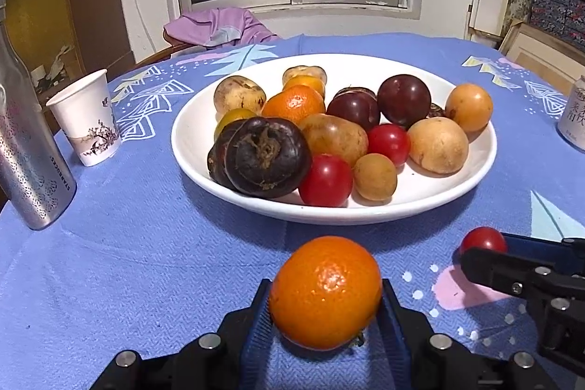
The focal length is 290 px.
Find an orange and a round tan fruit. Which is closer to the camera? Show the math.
Orange: pixel (324, 297), depth ≈ 9.2 cm
Round tan fruit: pixel (439, 149), depth ≈ 17.2 cm
Comparison: 9.2 < 17.2
Answer: orange
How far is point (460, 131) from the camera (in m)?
0.176
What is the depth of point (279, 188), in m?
0.133
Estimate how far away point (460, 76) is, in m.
0.367
